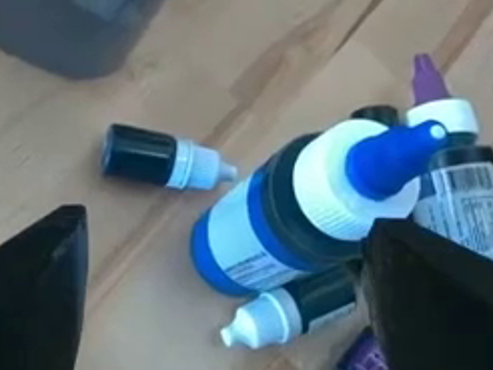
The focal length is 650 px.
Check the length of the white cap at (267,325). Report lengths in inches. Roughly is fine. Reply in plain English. The length of the white cap at (267,325) is about 1 inch.
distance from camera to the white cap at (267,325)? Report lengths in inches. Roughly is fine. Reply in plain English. From the viewpoint of this photo, the white cap at (267,325) is 9 inches away.
